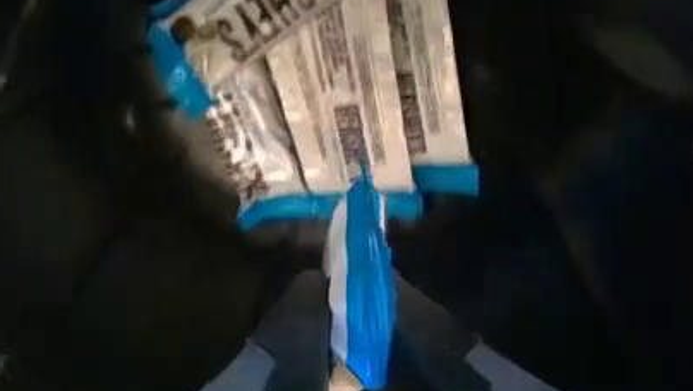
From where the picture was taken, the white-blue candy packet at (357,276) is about 9.0 centimetres away.
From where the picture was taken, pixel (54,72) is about 15.3 centimetres away.
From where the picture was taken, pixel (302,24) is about 17.2 centimetres away.
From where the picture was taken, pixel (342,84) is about 18.3 centimetres away.
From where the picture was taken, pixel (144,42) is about 17.7 centimetres away.
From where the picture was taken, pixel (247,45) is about 17.4 centimetres away.
